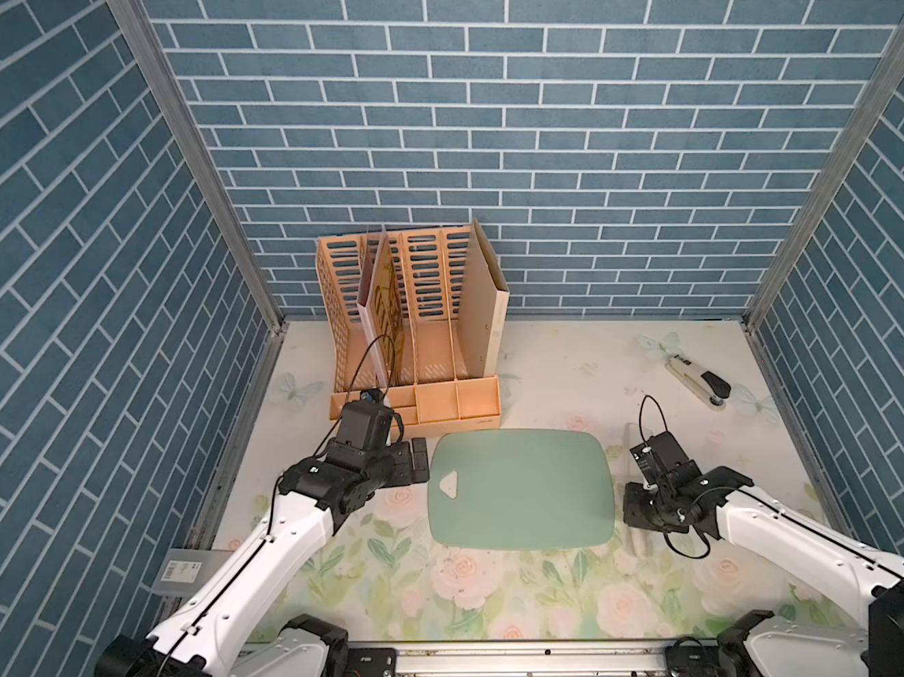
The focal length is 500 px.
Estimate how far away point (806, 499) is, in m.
0.95
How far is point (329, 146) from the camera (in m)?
0.94
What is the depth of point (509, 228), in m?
1.08
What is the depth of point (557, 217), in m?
1.05
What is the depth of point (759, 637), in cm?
63.4
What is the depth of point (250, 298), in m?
1.17
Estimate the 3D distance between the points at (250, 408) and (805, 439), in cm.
121.4
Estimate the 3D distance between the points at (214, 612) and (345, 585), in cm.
43.5
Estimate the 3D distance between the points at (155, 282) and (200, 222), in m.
0.21
